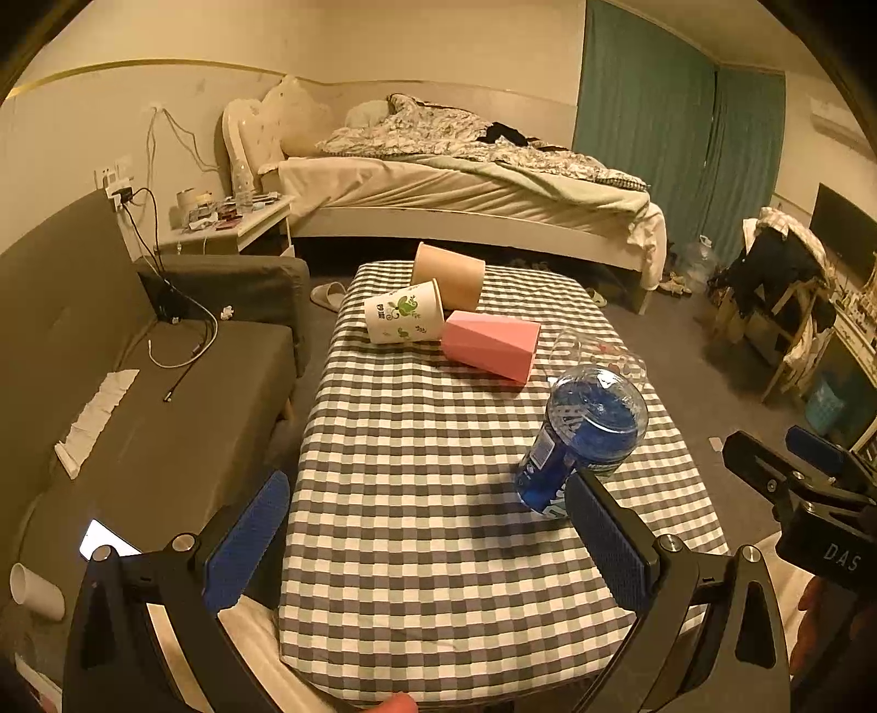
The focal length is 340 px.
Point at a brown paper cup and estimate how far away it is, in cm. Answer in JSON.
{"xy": [450, 272], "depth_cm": 39.1}
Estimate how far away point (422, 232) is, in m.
1.356
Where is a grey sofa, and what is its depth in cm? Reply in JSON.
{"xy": [197, 425], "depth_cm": 51.3}
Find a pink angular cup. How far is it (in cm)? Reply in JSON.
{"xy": [491, 343], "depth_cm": 32.3}
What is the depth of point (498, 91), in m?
1.923
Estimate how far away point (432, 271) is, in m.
0.388
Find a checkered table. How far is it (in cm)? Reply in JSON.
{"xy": [428, 494], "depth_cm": 25.0}
